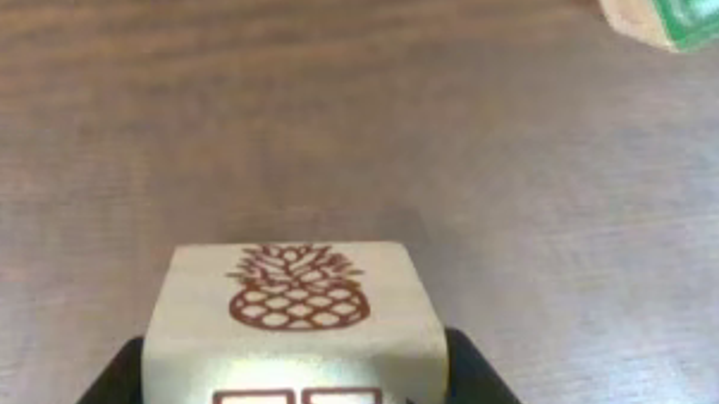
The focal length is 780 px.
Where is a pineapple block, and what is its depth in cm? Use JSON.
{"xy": [295, 340], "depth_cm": 7.8}
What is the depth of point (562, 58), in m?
0.19
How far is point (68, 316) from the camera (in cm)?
20.6
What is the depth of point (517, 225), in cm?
20.5
